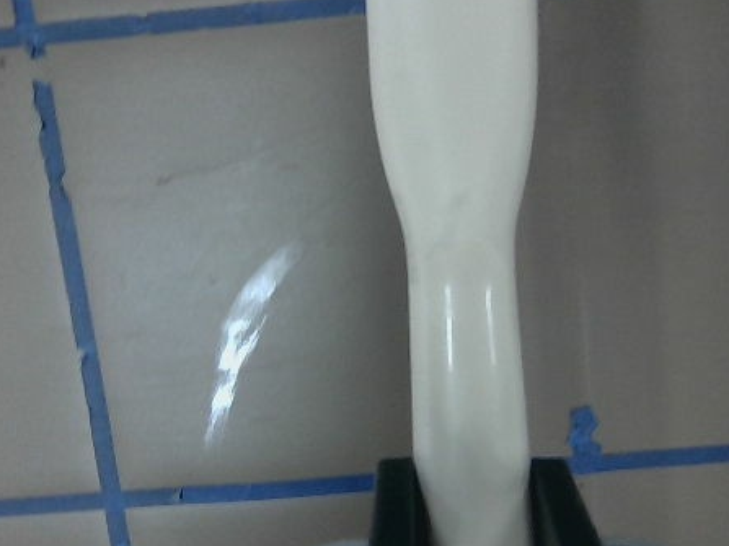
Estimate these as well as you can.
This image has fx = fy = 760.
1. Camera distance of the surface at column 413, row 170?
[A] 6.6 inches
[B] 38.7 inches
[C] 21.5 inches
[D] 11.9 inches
[A] 6.6 inches
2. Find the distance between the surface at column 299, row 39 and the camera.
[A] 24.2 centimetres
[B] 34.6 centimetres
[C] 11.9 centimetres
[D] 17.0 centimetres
[B] 34.6 centimetres
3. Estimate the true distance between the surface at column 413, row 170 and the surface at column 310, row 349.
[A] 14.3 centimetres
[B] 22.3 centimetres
[B] 22.3 centimetres
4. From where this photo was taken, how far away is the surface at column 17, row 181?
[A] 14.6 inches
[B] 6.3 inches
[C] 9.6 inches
[A] 14.6 inches
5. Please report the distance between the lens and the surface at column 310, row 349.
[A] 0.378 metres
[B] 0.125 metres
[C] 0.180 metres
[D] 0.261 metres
[A] 0.378 metres
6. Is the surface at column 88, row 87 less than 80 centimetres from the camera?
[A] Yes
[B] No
[A] Yes
